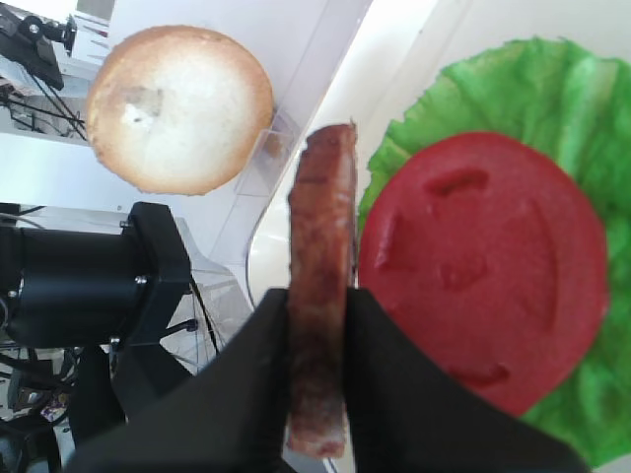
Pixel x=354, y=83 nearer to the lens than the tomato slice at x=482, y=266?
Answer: No.
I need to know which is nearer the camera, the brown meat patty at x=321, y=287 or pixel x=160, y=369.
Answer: The brown meat patty at x=321, y=287.
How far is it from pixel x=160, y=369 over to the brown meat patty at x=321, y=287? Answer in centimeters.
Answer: About 36 centimeters.
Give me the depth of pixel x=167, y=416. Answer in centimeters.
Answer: About 7 centimeters.
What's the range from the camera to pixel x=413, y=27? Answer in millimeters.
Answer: About 208 millimeters.
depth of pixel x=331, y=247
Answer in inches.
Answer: About 4 inches.
